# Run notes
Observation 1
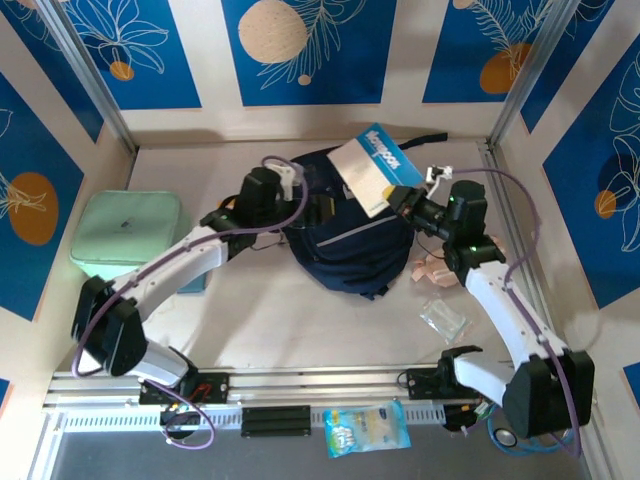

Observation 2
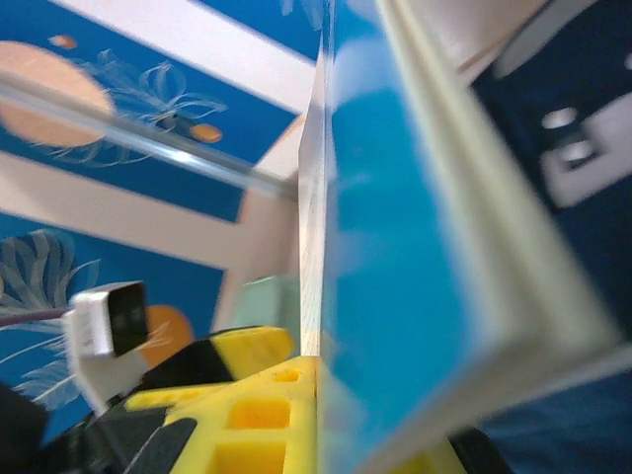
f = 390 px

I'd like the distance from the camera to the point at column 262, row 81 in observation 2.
65.0 centimetres.

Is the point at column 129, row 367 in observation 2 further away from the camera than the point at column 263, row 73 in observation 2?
No.

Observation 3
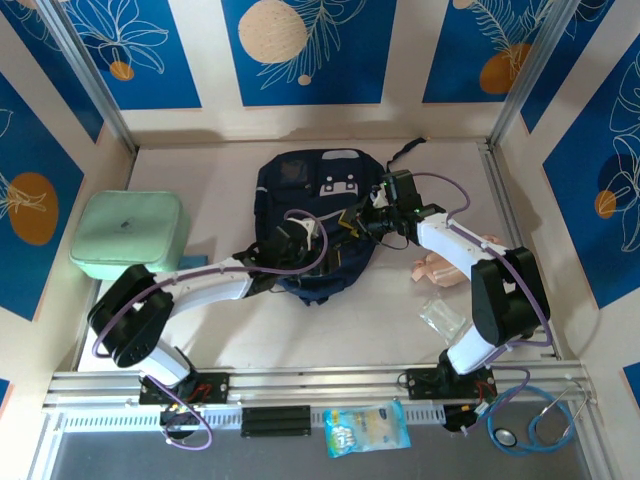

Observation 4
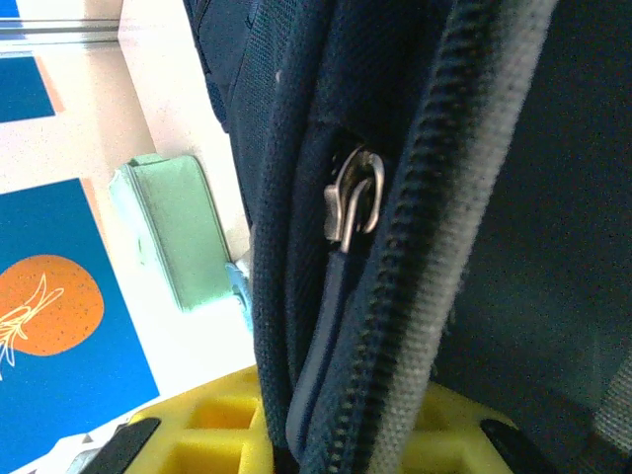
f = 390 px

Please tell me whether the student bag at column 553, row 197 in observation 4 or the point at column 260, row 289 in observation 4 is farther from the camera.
The student bag at column 553, row 197 in observation 4.

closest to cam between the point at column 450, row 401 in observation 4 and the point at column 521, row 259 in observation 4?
The point at column 450, row 401 in observation 4.

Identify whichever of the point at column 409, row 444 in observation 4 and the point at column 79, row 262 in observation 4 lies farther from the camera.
The point at column 79, row 262 in observation 4.

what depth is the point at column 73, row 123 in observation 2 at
78.7 centimetres.

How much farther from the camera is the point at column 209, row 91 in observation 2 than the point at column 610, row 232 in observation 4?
61.1 centimetres.

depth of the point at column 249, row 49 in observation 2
58.9 centimetres.

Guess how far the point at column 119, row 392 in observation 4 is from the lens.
66.2 centimetres.

